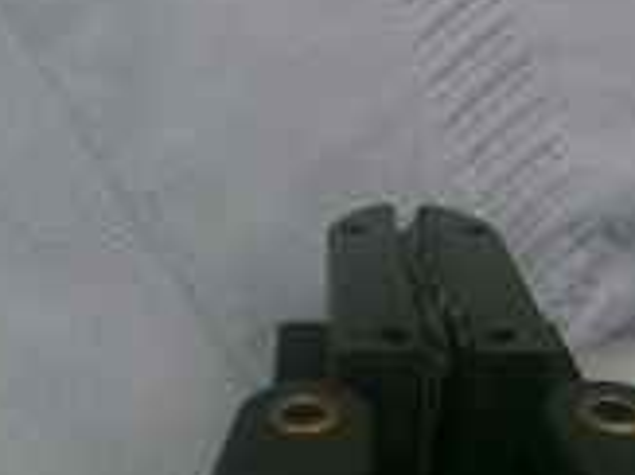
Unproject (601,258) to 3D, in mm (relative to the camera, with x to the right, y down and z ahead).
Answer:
(38, 3, 112)

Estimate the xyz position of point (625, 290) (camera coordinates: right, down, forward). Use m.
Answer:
(0.041, 0.007, 0.113)

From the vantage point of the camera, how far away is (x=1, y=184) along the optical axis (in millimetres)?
118

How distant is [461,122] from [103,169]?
0.051m

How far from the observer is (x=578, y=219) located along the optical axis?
11.2 centimetres

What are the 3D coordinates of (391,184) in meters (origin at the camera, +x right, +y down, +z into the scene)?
(0.009, -0.006, 0.101)

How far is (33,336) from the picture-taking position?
9.4cm

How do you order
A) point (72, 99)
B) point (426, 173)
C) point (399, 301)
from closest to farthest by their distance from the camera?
point (399, 301) → point (426, 173) → point (72, 99)

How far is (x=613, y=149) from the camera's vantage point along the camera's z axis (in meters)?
0.115

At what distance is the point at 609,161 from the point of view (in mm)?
115

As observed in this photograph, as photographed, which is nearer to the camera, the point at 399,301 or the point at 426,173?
the point at 399,301

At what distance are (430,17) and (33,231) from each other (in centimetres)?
6.4

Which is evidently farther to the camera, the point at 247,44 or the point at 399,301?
the point at 247,44

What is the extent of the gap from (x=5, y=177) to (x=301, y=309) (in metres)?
0.050

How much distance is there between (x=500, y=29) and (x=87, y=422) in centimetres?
7.8

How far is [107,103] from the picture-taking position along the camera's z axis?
0.406 ft

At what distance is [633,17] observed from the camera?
0.119 meters

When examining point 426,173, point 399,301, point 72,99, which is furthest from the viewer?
point 72,99

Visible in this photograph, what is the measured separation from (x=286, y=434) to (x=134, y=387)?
31 mm

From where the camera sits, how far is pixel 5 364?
0.093 metres

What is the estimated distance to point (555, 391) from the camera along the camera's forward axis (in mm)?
72

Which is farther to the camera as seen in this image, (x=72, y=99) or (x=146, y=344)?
(x=72, y=99)

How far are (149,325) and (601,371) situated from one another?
0.077 m
